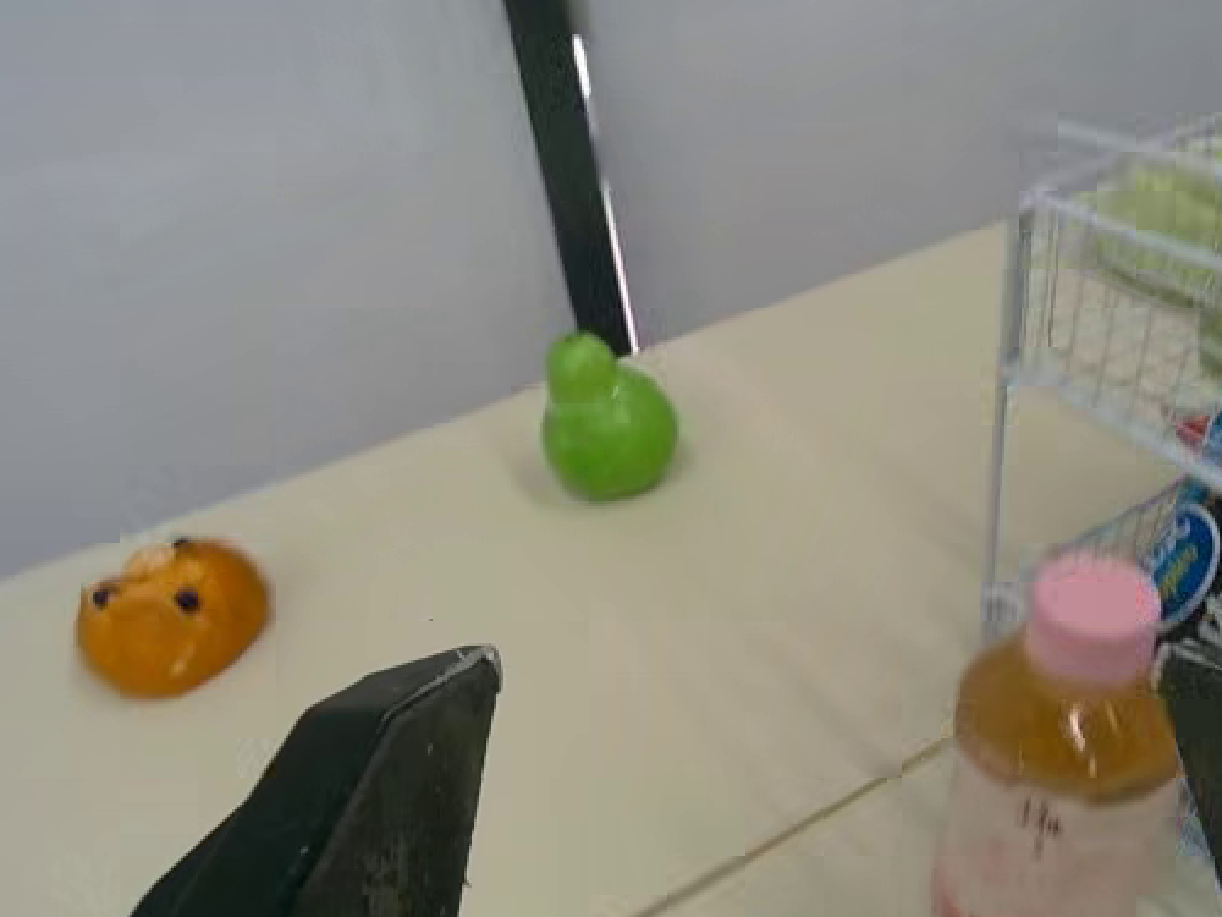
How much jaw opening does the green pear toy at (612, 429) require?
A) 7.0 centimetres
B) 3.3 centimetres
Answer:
A
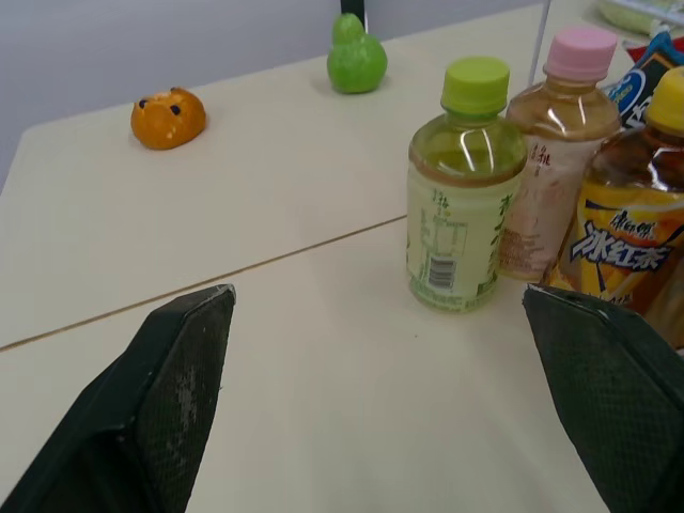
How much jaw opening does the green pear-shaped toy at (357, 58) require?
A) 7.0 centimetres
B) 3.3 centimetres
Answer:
A
